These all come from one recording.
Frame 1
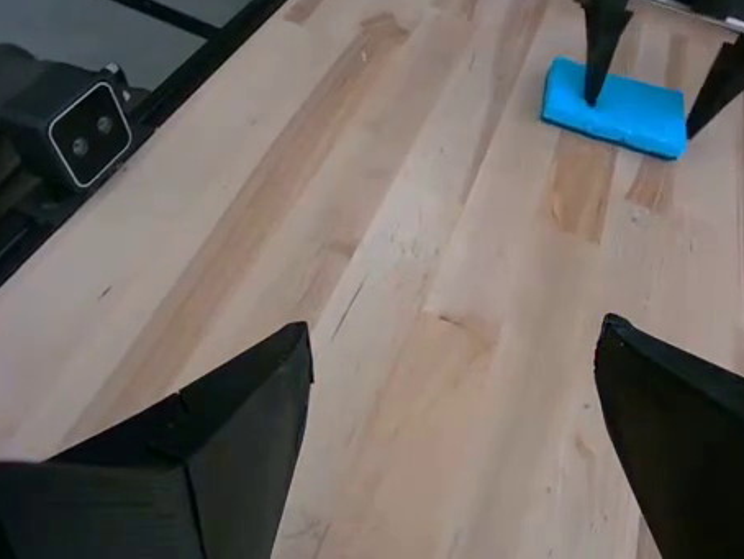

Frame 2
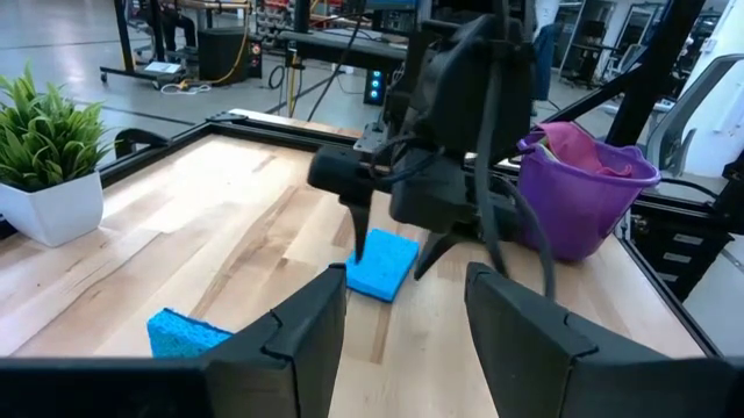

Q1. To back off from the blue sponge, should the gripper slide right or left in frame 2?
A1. right

